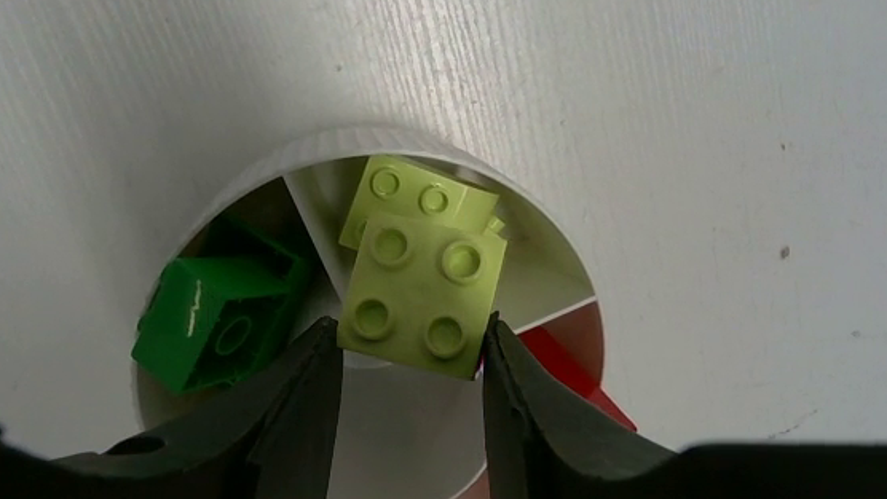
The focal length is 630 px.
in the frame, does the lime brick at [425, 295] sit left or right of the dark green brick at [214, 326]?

right

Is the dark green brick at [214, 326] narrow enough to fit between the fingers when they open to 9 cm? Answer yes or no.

Yes.

